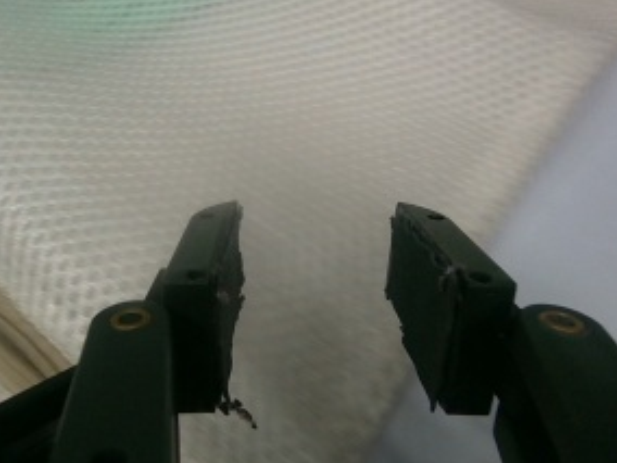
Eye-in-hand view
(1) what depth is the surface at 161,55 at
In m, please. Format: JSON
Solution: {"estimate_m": 0.169}
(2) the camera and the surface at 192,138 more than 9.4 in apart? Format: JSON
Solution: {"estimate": false}
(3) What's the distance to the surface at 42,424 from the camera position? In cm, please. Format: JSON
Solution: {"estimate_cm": 6.0}
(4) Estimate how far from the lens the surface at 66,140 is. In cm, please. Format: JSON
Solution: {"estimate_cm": 14.1}
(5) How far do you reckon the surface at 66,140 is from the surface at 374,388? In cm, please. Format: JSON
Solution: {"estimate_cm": 11.6}
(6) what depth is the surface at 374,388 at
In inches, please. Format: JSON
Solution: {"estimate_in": 4.0}
